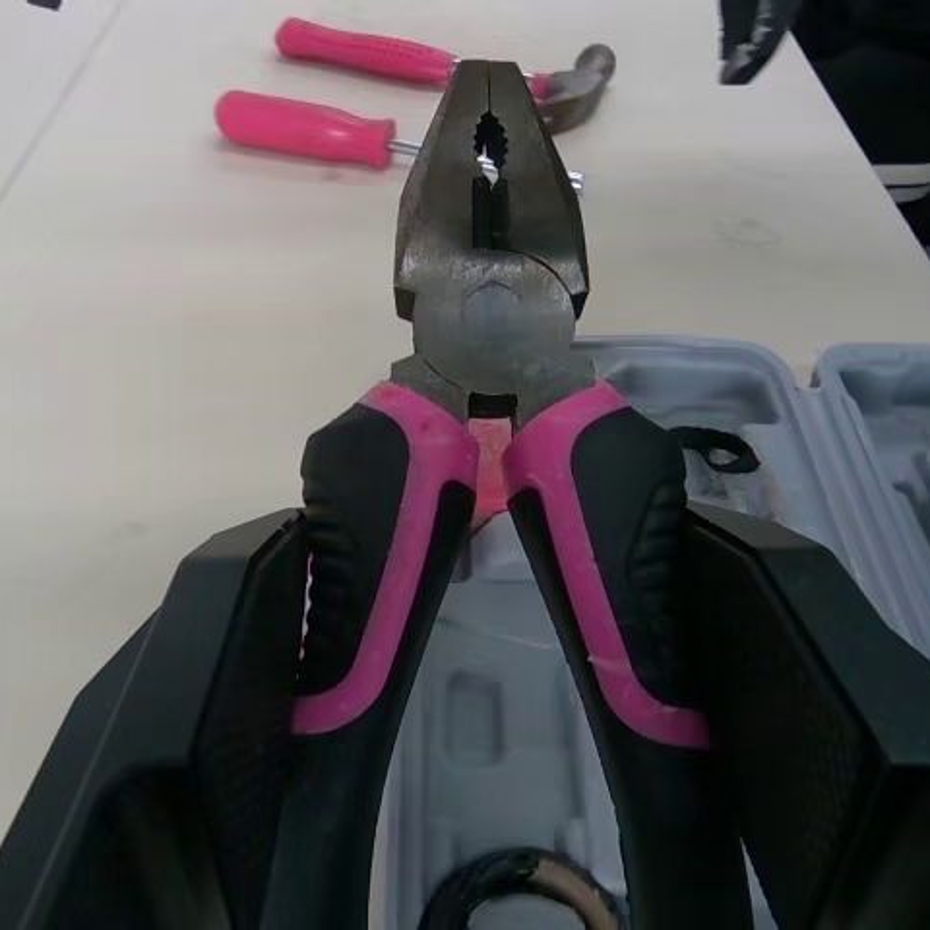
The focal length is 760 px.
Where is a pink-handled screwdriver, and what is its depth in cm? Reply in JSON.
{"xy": [256, 121], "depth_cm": 35.5}
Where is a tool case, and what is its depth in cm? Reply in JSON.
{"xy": [909, 460], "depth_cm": 22.3}
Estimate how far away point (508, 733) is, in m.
0.18
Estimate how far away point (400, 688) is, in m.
0.08
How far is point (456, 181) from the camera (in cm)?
11.3
